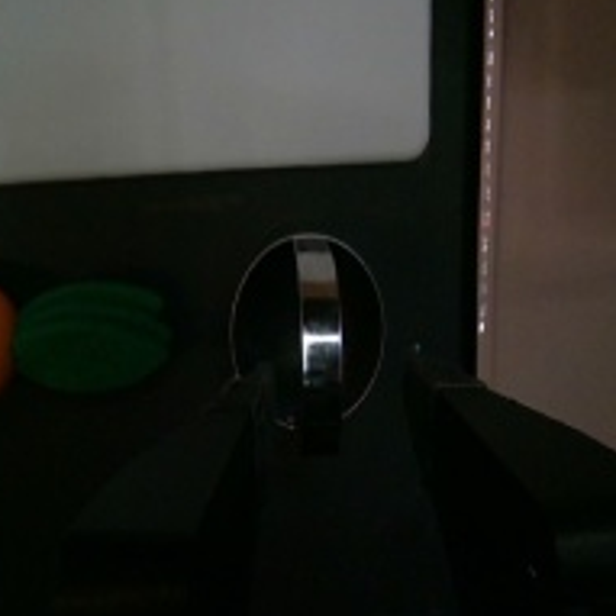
Query: How far are the spot at (253, 40) and the spot at (491, 414) from each other? Report lengths in metres. Answer in a sentence.
Result: As the crow flies, the spot at (253, 40) to the spot at (491, 414) is 0.139 m.
Query: Tell me how far it is between the spot at (127, 117) and the white sheet seen at (159, 43). Report lengths in metres. Answer in a sentence.
Result: The actual distance between the spot at (127, 117) and the white sheet seen at (159, 43) is close to 0.024 m.
